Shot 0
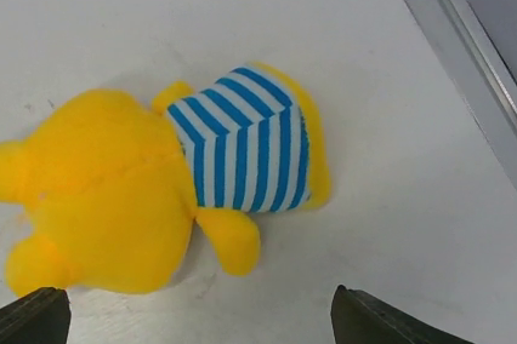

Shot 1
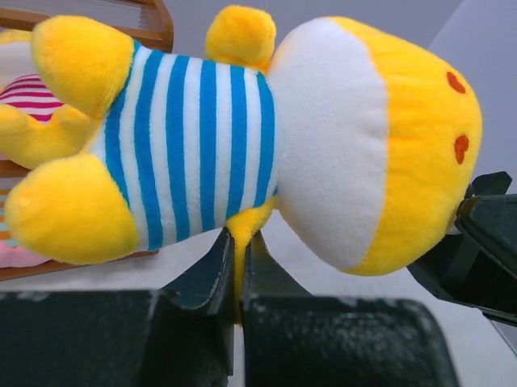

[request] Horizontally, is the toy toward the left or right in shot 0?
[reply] left
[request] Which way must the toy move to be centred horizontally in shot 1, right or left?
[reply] left
